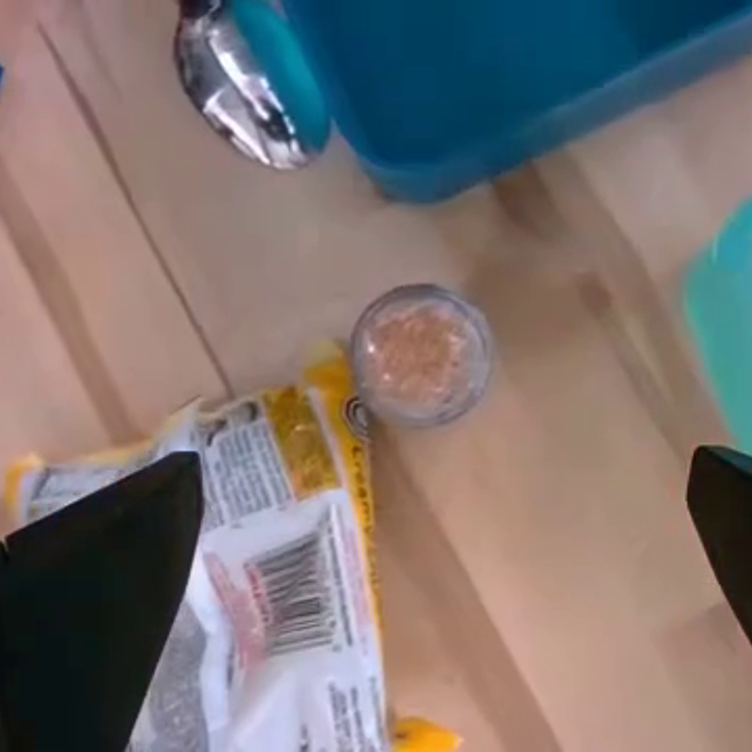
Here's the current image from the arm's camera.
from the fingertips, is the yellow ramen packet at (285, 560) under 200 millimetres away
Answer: yes
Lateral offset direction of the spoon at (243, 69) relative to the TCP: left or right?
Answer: left
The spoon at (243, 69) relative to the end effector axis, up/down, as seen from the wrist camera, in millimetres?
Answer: 71 millimetres up
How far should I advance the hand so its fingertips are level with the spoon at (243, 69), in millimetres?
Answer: 159 millimetres
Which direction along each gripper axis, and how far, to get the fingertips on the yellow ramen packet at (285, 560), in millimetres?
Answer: 42 millimetres left / 58 millimetres down / 60 millimetres forward
